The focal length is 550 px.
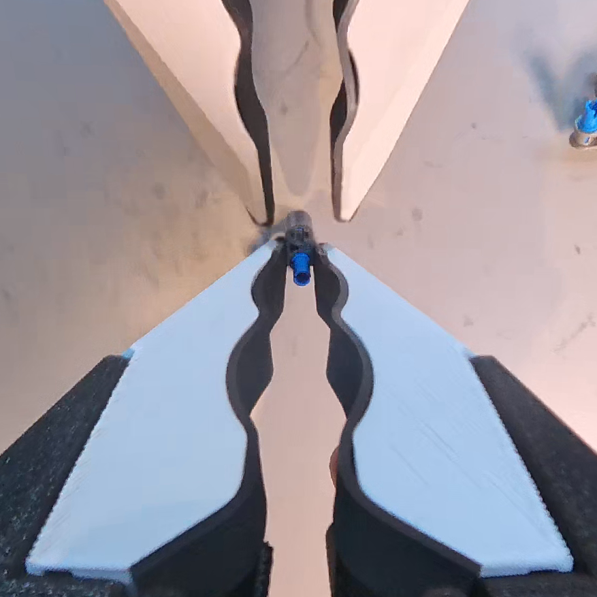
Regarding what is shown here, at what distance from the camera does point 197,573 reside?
6.8cm

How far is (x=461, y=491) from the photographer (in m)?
0.071

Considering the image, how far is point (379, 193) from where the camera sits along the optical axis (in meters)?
0.178

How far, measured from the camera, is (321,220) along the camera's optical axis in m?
0.180

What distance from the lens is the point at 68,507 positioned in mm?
70

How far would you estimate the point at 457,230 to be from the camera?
178 millimetres

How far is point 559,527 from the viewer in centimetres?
6.7

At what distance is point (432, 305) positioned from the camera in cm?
18.2

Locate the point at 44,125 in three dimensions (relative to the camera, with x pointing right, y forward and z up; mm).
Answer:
(-81, 179, 56)

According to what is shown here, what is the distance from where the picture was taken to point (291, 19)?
0.170 metres
